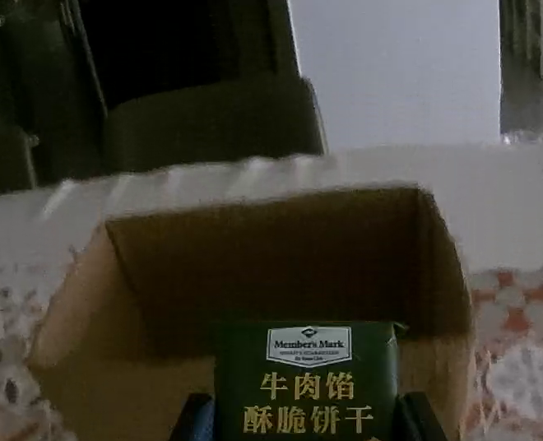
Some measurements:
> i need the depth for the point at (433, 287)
around 31.5 centimeters
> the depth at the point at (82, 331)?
around 30.2 centimeters
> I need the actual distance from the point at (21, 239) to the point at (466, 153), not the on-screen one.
around 66.7 centimeters
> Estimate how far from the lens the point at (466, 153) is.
around 67.6 centimeters
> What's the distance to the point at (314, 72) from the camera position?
around 142.6 centimeters
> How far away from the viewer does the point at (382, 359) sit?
around 11.4 centimeters
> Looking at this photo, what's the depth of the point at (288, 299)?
around 37.4 centimeters
